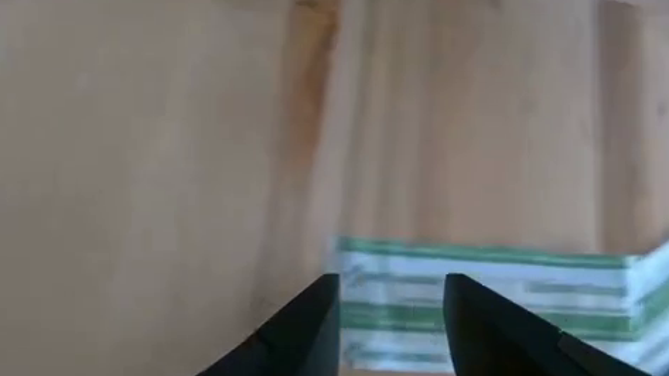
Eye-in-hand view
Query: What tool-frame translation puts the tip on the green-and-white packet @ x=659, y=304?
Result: right 7.9 cm; down 1.7 cm; forward 2.0 cm
